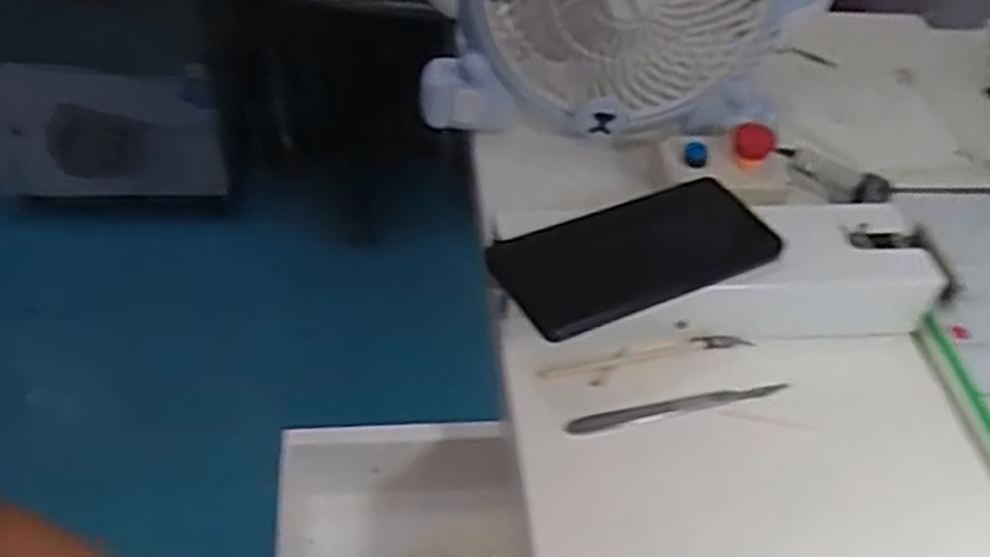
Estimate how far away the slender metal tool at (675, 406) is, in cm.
49.8
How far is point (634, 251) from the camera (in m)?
0.504
